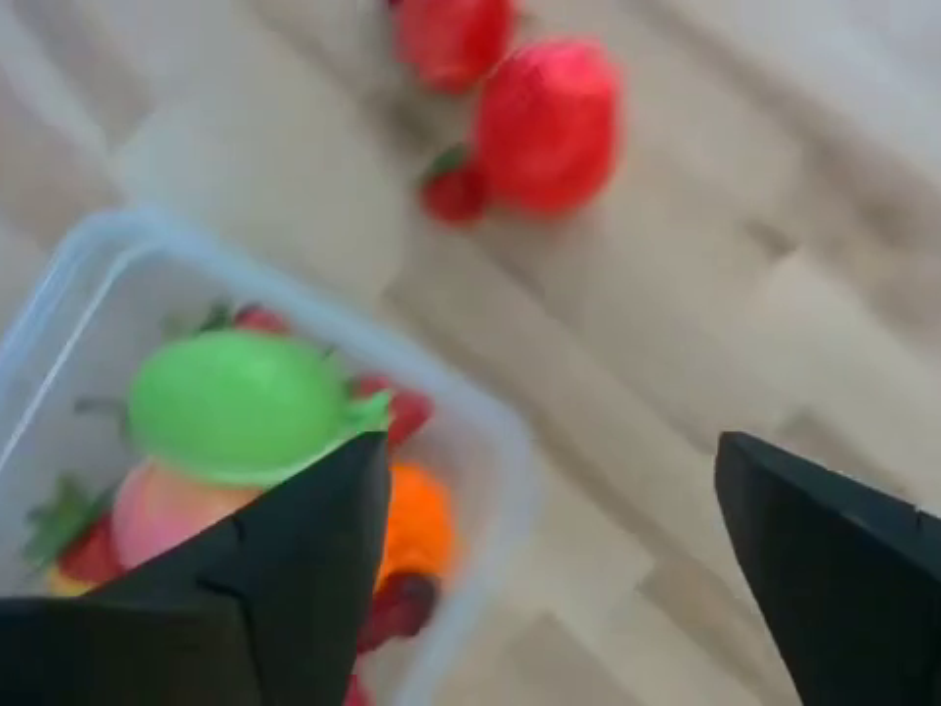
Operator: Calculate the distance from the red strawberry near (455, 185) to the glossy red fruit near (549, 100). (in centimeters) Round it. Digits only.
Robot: 5
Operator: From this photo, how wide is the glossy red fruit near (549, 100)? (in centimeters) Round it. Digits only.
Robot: 5
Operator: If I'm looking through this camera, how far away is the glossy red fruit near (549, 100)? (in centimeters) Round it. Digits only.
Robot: 21
